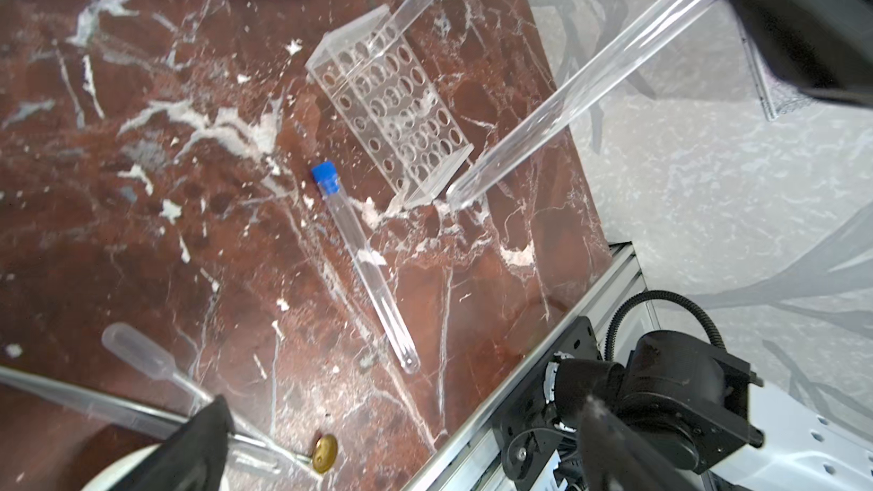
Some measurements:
Is the held test tube at (583, 81) on the left or right of the gripper as seen in the photo? Tell me briefly. Answer: Right, I think.
Need the vertical delta between the gripper's pointing axis and the held test tube at (583, 81) in gripper coordinates. No need to be exact. Tell me briefly. Answer: Roughly 69 millimetres up.
How far must the end effector move forward until its tips are level with the held test tube at (583, 81)? No need to be exact. Tell me briefly. Answer: Estimated 103 millimetres.
